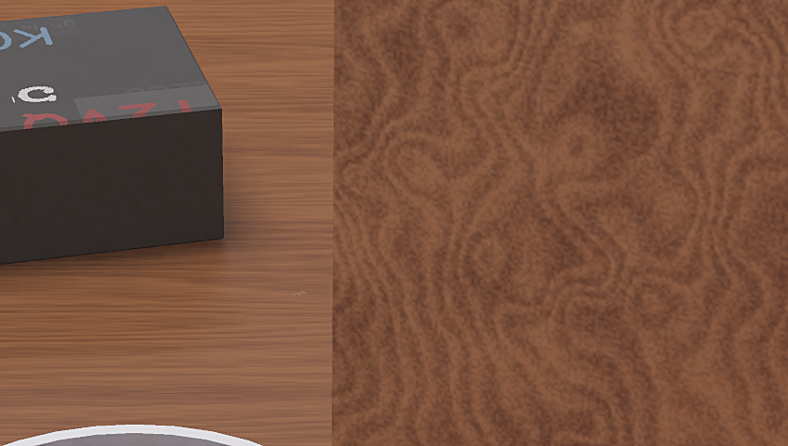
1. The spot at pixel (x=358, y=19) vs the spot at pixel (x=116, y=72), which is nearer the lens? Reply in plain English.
The spot at pixel (x=358, y=19) is nearer the lens.
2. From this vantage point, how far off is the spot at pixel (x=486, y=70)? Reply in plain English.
Estimated at 0.330 m.
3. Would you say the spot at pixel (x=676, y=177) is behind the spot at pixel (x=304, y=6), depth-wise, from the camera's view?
No
